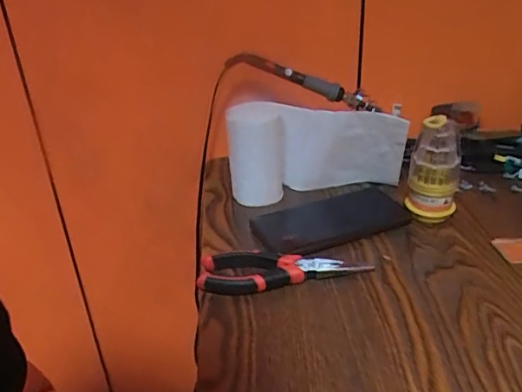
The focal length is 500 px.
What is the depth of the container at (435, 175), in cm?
51.5
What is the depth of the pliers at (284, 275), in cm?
45.9
